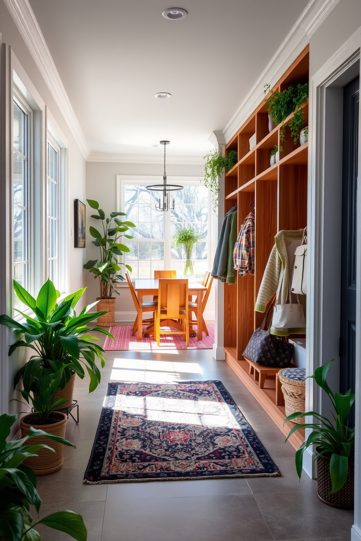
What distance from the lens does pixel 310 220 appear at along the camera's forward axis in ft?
8.04

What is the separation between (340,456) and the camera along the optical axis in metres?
1.95

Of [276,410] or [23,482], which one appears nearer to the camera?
[23,482]

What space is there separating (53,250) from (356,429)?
3583 mm

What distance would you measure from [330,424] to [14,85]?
8.94 feet

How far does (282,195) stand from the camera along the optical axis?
3252 mm

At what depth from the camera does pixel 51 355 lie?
277 centimetres

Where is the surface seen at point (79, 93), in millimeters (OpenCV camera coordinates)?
(-928, -1634, 4109)

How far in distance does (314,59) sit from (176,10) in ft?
2.79

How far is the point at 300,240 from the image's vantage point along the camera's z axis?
308cm

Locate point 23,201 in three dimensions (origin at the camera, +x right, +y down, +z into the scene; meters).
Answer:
(-1.15, -0.50, 3.26)

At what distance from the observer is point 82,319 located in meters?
2.88

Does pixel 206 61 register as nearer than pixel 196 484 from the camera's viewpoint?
No

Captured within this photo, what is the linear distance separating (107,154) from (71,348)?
5304mm

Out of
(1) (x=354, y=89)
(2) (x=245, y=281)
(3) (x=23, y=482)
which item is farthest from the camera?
(2) (x=245, y=281)

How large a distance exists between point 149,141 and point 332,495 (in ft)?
16.7

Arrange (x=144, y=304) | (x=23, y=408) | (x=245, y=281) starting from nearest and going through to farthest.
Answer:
(x=23, y=408), (x=245, y=281), (x=144, y=304)

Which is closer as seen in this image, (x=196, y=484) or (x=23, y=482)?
(x=23, y=482)

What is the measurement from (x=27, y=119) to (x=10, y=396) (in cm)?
202

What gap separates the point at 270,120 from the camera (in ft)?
11.6

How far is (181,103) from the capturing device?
438 cm

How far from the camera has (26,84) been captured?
287 cm

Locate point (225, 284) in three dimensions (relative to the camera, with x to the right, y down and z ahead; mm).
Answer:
(520, 158, 5152)
